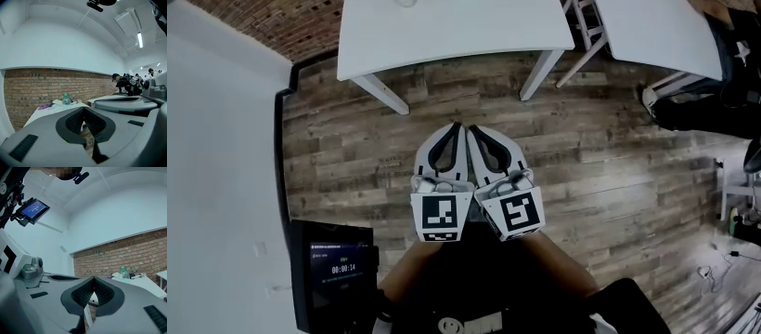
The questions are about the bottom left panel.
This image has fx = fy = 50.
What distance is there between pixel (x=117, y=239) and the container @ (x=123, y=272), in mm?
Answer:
Approx. 535 millimetres.
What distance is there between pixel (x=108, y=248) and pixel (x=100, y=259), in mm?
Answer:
Approx. 254 millimetres.
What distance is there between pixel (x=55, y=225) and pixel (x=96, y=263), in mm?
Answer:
Approx. 1514 millimetres.
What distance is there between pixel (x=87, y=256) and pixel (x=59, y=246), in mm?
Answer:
Approx. 842 millimetres.
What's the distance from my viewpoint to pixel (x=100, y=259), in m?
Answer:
Approx. 0.974 metres.
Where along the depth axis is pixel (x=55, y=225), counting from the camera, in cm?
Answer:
Approx. 142.6 centimetres.
